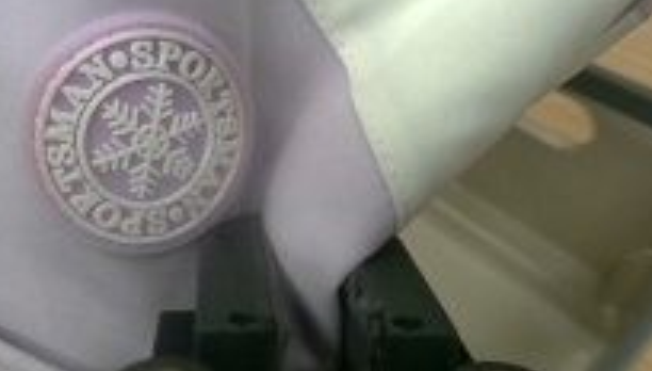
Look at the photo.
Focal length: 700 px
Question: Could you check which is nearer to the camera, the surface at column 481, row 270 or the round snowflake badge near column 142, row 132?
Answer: the round snowflake badge near column 142, row 132

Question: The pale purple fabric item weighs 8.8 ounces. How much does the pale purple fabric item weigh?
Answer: The pale purple fabric item weighs 8.8 ounces.

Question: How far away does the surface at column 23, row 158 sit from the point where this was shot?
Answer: about 0.088 m

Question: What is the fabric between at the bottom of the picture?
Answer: The fabric is between the two black gripper fingers.

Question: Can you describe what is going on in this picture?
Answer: A black gripper is at a piece of pale purple fabric that has a round raised badge with a snowflake and the word SPORTSMAN on it. A whitish, stitched piece of material lies beside the purple fabric. The background on the right is blurry, with grey-brown and wood-coloured areas.

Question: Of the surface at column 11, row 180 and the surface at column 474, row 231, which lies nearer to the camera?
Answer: the surface at column 11, row 180

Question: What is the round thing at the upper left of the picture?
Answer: A round snowflake badge

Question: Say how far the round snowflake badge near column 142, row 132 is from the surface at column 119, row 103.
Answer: about 0.005 m

